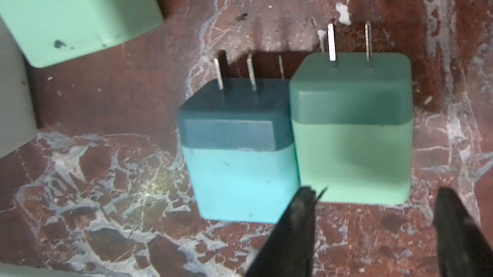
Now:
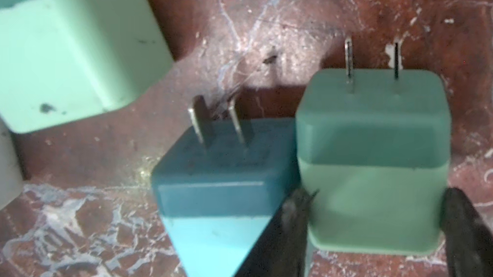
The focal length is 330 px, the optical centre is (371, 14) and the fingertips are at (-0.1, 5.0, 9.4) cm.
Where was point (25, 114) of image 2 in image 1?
[41, 49]
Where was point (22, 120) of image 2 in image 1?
[39, 55]
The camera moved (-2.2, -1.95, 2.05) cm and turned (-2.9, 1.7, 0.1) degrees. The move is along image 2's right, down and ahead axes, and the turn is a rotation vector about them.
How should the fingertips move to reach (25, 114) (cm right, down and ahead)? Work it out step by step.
In image 1: (41, 49)
Lens distortion: small
With the camera's turn undone = (41, 49) rotated by (2.9, -1.7, -0.1) degrees = (22, 34)
Shift in y = 34 - 114 = -80 px
Pixels from centre = 34 - 14 = 20 px
Depth = (focal length * move down - pixels from centre * move ahead) / shift = (330 * (-1.95) - 20 * 2.05) / (-80) = (-643.5 - 41) / (-80) = -684.5 / (-80) = 8.6 cm
Right of the camera ≈ -9.0 cm
Down from the camera ≈ 2.4 cm
From the fingertips = (right, down, depth) - fingertips = (-9.0, 2.4, 8.6) - (-0.1, 5.0, 9.4) = (-8.9, -2.6, -0.8) cm
Is that point where the fingertips would close? no
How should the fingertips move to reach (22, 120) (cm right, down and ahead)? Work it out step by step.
In image 1: (39, 55)
Lens distortion: small
With the camera's turn undone = (39, 55) rotated by (2.9, -1.7, -0.1) degrees = (21, 40)
Shift in y = 40 - 120 = -80 px
Pixels from centre = 40 - 14 = 26 px
Depth = (focal length * move down - pixels from centre * move ahead) / shift = (330 * (-1.95) - 26 * 2.05) / (-80) = (-643.5 - 53.3) / (-80) = -696.8 / (-80) = 8.7 cm
Right of the camera ≈ -9.2 cm
Down from the camera ≈ 2.6 cm
From the fingertips = (right, down, depth) - fingertips = (-9.2, 2.6, 8.7) - (-0.1, 5.0, 9.4) = (-9.1, -2.4, -0.7) cm
Is that point where the fingertips would close? no
